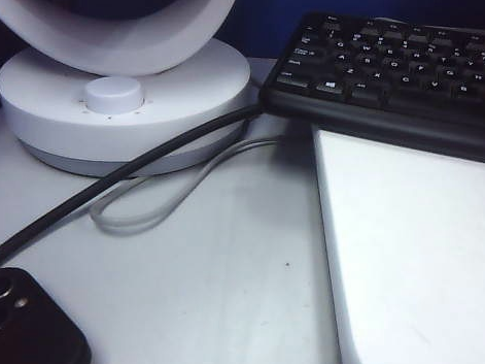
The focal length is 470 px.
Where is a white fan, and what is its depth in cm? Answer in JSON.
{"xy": [124, 105], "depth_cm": 33.3}
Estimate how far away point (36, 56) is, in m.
0.396
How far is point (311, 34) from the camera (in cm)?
37.4
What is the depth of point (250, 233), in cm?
30.8
